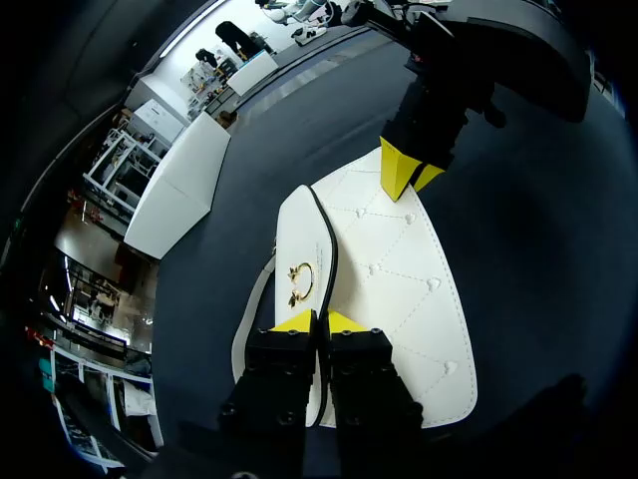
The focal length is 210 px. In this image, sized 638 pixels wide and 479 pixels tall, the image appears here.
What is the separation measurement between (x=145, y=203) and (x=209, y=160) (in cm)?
21.5

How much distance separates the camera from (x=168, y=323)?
349 mm

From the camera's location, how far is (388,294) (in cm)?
11.9

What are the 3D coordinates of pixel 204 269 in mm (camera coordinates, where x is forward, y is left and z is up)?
(346, 209, -59)

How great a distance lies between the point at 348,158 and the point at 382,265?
19.2cm

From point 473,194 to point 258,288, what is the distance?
0.265 metres

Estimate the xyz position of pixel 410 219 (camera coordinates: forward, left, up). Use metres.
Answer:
(0.129, -0.060, 0.013)

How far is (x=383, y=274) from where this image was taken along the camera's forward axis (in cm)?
12.6

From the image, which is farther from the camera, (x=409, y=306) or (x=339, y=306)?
(x=339, y=306)

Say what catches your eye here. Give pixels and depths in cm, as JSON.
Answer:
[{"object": "gold clasp", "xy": [300, 279], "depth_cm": 15.2}]

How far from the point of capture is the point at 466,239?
0.504 feet

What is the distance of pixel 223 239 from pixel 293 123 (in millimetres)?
289

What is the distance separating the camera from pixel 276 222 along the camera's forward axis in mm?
292

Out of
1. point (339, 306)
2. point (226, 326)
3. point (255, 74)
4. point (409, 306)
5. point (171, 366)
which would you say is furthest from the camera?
point (255, 74)

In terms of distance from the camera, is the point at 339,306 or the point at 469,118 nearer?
the point at 339,306

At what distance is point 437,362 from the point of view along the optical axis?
8.1 cm

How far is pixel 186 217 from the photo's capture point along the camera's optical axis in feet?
1.406

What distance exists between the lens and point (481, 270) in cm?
13.6
